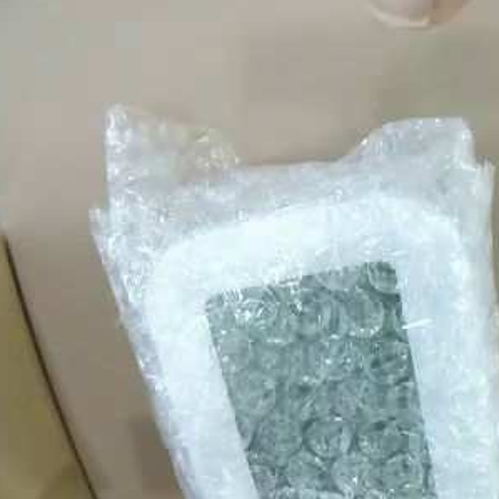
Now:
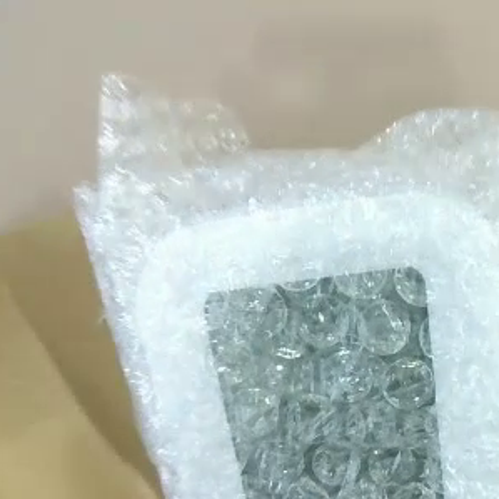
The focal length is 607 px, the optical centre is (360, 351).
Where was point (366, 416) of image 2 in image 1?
moved
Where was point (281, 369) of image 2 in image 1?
moved
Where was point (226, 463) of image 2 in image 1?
moved
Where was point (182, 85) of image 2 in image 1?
[180, 55]
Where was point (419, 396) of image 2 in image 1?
moved
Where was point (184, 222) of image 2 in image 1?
moved
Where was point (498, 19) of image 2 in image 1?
out of view
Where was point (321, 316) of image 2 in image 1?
moved
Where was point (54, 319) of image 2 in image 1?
out of view
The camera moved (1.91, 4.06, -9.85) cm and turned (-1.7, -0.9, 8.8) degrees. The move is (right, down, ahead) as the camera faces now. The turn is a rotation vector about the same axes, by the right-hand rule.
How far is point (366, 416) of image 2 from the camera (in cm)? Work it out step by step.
Same point in image 1: it moved, so can't triangulate
Estimated depth ≈ 10.5 cm
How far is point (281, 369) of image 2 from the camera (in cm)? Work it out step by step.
Same point in image 1: it moved, so can't triangulate
Estimated depth ≈ 10.2 cm
